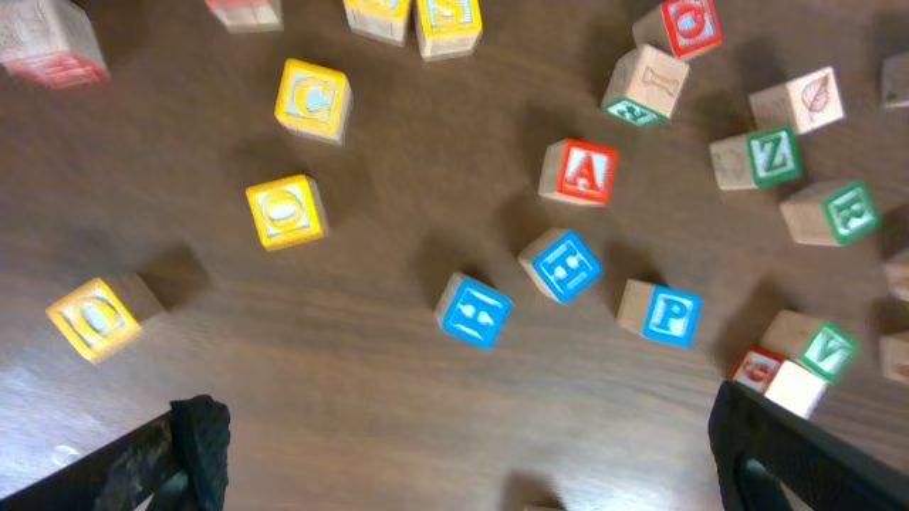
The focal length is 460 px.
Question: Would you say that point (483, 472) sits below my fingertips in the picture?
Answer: Yes

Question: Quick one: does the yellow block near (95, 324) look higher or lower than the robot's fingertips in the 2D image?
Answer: Higher

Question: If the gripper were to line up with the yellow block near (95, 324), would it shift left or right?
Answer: Left

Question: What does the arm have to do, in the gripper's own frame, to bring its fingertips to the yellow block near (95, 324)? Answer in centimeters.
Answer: Left by 17.6 centimeters, down by 5.7 centimeters, forward by 11.6 centimeters

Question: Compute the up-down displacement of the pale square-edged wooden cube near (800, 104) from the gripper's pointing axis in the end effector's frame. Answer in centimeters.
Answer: Up by 3.5 centimeters

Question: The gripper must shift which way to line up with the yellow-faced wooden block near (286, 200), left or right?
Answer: Left

